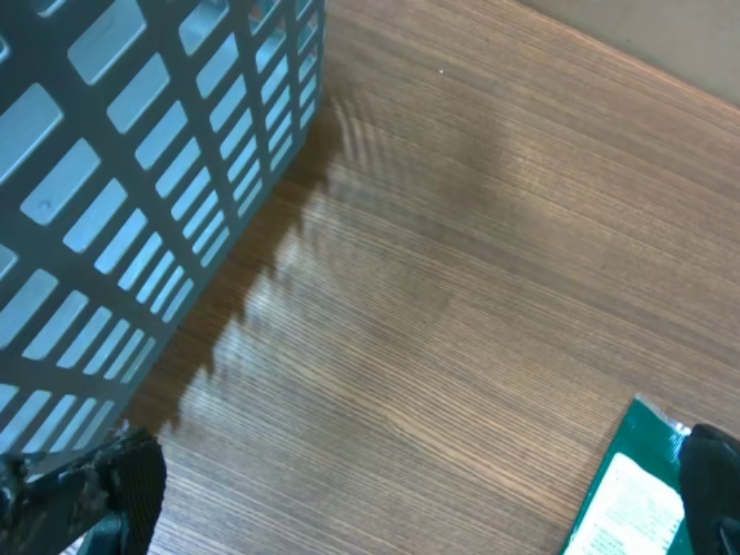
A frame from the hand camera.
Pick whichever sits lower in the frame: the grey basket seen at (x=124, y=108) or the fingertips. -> The fingertips.
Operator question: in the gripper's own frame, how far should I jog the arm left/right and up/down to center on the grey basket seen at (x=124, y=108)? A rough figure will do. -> Left: 9 centimetres and up: 5 centimetres.
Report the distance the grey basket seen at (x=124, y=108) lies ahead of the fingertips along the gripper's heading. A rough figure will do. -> 9 centimetres.
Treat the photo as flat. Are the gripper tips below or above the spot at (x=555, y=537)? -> Above.
